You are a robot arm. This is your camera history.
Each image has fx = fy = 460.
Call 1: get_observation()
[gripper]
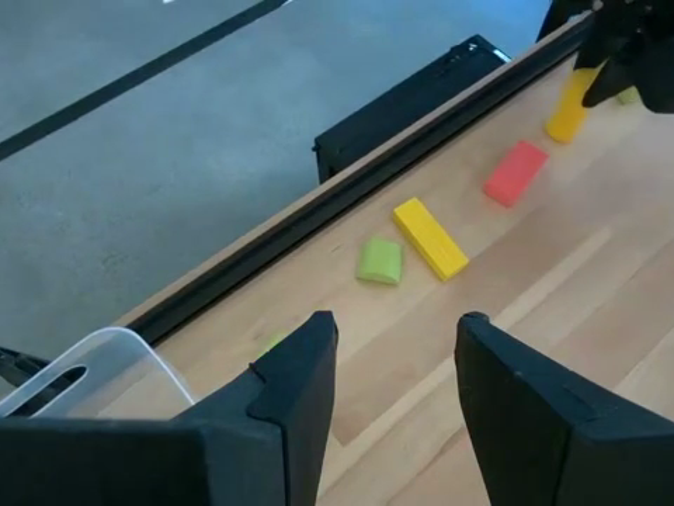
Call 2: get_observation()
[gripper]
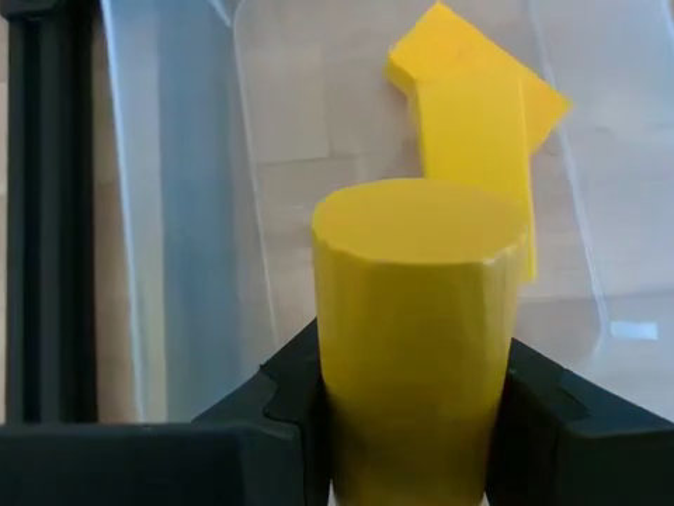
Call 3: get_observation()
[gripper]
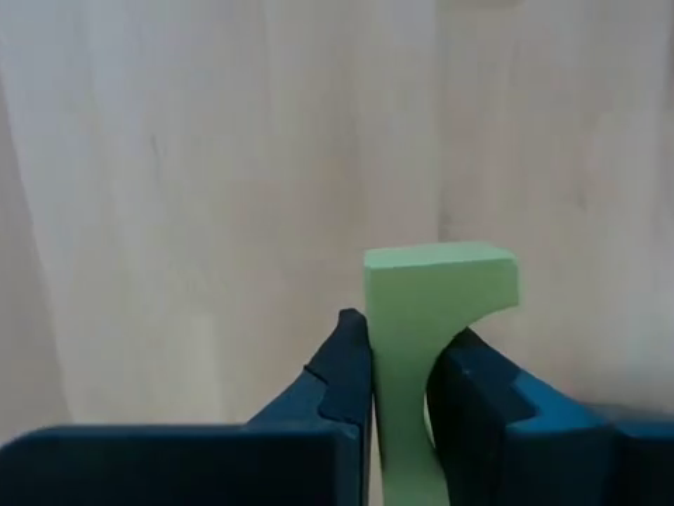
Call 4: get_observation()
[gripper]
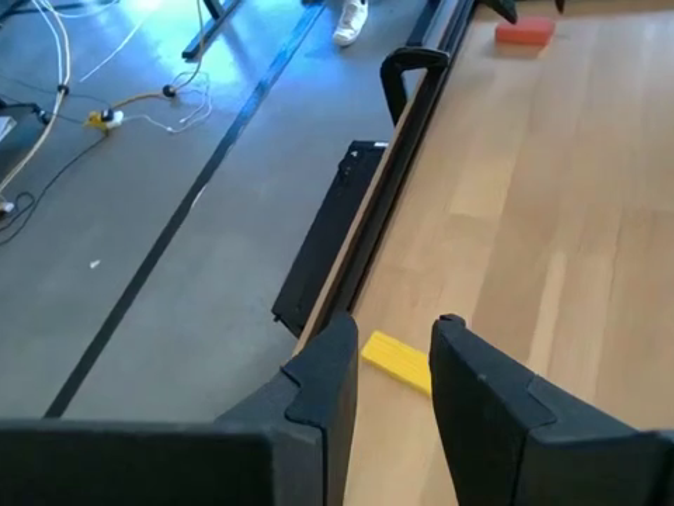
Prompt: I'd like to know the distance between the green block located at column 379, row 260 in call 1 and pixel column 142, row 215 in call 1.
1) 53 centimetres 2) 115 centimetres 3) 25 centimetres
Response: 2

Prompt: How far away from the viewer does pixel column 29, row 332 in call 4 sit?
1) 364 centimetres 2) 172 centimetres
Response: 2

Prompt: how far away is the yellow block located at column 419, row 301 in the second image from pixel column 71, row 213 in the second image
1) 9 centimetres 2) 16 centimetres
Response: 2

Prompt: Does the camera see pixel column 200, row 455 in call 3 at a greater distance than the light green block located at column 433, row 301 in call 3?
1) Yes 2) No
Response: 2

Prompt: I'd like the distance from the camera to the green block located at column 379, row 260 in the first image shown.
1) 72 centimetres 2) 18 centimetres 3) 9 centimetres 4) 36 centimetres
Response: 4

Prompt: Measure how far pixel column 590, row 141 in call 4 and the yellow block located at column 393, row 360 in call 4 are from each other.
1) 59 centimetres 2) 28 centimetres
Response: 2

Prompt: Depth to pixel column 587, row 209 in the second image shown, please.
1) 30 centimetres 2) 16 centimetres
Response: 2

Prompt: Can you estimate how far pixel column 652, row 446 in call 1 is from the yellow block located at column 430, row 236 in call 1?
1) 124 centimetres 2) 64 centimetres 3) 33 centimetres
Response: 3

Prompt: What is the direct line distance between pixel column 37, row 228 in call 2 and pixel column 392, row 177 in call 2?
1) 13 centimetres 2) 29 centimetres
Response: 1

